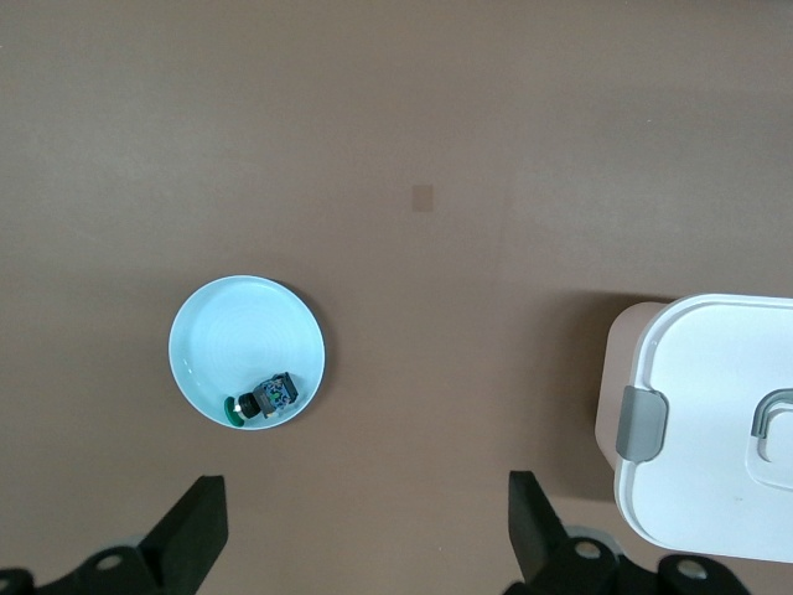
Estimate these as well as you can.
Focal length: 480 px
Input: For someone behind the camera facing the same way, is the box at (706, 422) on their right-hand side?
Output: Yes.
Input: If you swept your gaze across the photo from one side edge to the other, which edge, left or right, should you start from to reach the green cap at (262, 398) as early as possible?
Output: Left.
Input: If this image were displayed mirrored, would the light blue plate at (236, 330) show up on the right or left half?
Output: Right.
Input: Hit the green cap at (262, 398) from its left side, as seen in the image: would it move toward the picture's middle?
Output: Yes.
